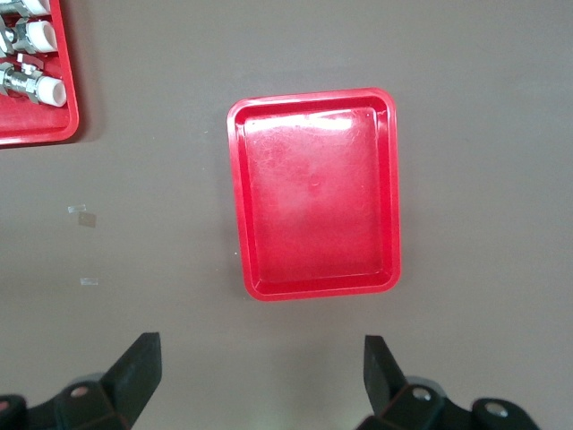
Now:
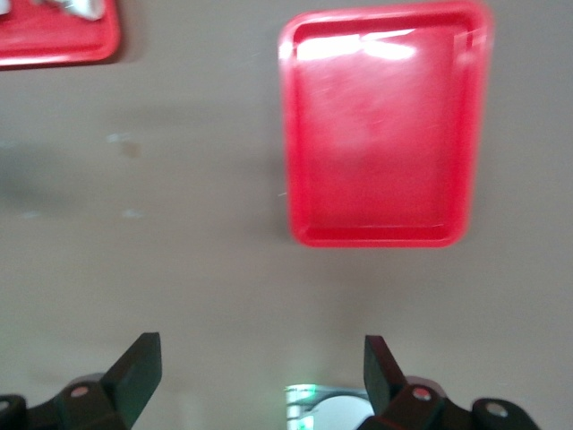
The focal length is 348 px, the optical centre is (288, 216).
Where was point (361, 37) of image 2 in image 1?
[294, 116]
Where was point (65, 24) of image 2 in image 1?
[28, 111]
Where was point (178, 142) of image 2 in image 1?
[135, 211]
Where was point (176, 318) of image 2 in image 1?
hidden
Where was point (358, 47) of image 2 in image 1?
[292, 124]
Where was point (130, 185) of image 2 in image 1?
[86, 255]
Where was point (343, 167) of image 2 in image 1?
[289, 226]
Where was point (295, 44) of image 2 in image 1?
[239, 123]
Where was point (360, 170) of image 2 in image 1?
[304, 227]
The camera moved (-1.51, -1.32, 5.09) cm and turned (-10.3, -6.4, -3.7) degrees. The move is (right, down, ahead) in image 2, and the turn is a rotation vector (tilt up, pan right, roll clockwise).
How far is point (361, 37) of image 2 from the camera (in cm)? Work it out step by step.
Same point in image 1: (294, 116)
Lens distortion: small
Corrected for the turn = (294, 116) rotated by (10.3, 6.4, 3.7) degrees = (344, 44)
Parallax in x = 344 − 361 = -17 px
Pixels from centre = 344 − 288 = 56 px
Depth = (focal length × move right − pixels from centre × move ahead) ÷ parallax = (348 × (-1.51) − 56 × 5.09) ÷ (-17) = (-525.48 − 285.04) ÷ (-17) = -810.52 ÷ (-17) = 47.7 cm
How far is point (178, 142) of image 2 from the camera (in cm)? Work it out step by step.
Same point in image 1: (135, 211)
Lens distortion: small
Corrected for the turn = (135, 211) rotated by (10.3, 6.4, 3.7) degrees = (179, 141)
Parallax in x = 179 − 178 = 1 px, too small to triangulate
Depth ≈ 55.4 cm
